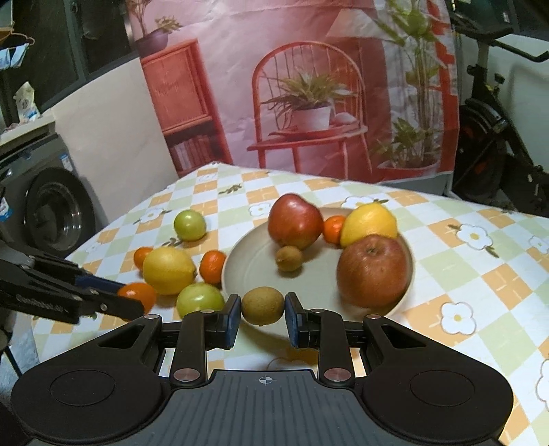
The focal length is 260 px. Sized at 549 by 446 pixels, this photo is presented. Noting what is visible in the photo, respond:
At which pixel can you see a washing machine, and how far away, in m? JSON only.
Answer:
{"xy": [51, 205], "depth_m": 0.964}

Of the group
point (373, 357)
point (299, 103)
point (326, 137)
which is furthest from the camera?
point (326, 137)

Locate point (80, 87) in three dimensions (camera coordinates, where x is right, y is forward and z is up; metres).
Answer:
(-0.904, 0.858, 0.755)

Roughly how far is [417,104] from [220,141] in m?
0.80

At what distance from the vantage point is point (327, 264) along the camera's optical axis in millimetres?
269

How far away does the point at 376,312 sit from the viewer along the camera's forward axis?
0.20 metres

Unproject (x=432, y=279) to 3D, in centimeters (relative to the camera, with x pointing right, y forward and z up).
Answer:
(17.4, 22.0, -4.1)

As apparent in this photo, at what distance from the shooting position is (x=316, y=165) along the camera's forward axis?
0.92 m

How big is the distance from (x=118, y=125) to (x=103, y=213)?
20.21 inches

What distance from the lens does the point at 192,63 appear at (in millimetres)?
664

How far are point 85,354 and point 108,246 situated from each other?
44.3 cm

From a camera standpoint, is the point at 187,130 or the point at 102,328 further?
the point at 187,130

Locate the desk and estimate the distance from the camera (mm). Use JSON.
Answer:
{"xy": [480, 260], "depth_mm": 216}

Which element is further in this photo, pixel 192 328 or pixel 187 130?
pixel 187 130

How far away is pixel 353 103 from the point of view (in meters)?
0.79

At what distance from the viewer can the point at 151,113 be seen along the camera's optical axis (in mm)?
1007

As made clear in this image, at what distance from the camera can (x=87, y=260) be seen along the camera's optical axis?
398 mm

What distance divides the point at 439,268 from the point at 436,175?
40.50 inches

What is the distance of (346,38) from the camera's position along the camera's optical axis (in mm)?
645
